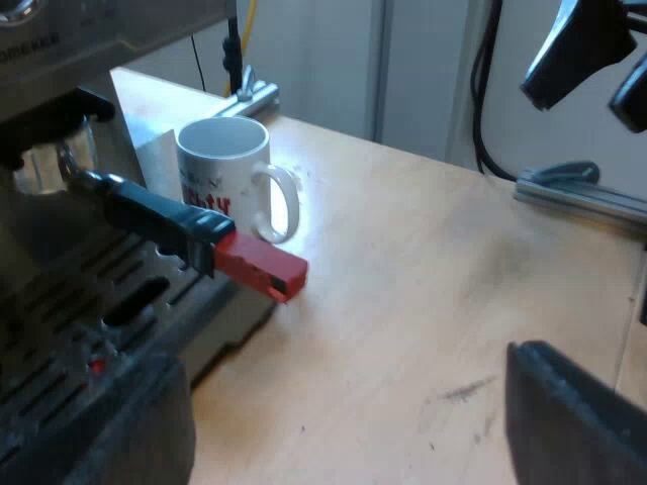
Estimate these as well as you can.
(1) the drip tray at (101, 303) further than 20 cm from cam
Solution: Yep.
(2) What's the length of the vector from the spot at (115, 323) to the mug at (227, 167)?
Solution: 16.3 cm.
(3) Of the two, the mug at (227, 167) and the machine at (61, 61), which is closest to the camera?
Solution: The machine.
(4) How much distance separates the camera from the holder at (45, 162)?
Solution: 33.3 cm.
